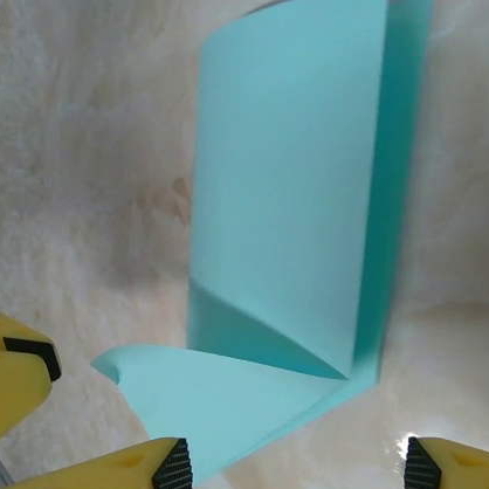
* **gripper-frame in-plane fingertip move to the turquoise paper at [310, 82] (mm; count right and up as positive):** [4, 68]
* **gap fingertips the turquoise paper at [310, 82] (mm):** 101
